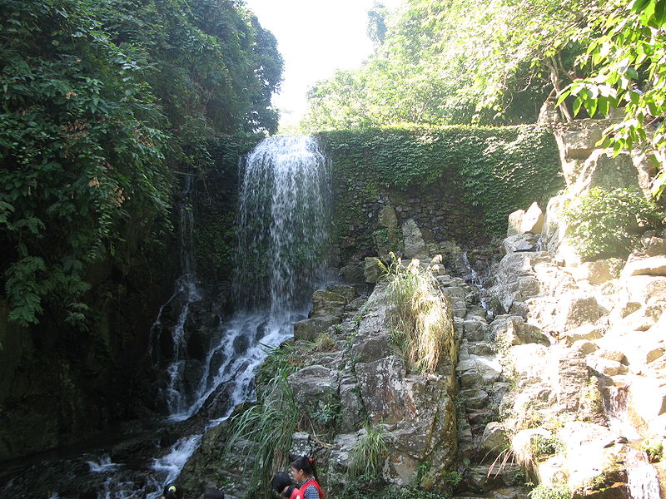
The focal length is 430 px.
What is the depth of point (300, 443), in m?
4.285
